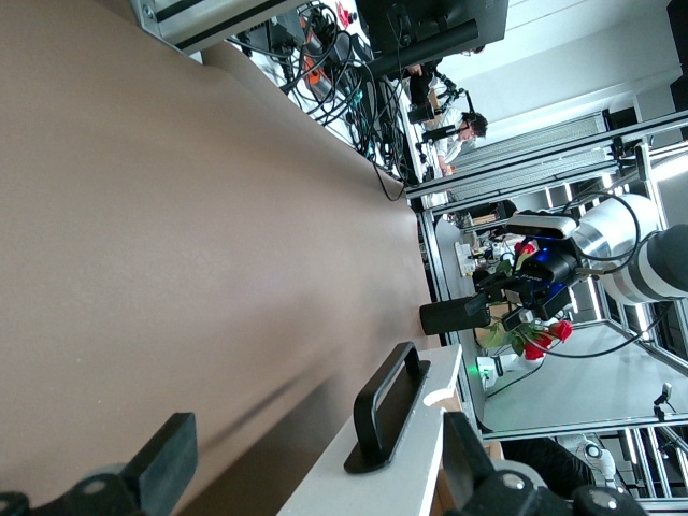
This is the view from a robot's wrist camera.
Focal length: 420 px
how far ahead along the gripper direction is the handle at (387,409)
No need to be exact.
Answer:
16 cm along the approach axis.
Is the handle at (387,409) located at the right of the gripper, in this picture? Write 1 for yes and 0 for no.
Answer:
1
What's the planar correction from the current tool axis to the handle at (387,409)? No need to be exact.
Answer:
Go 4 cm right and 7 cm down.
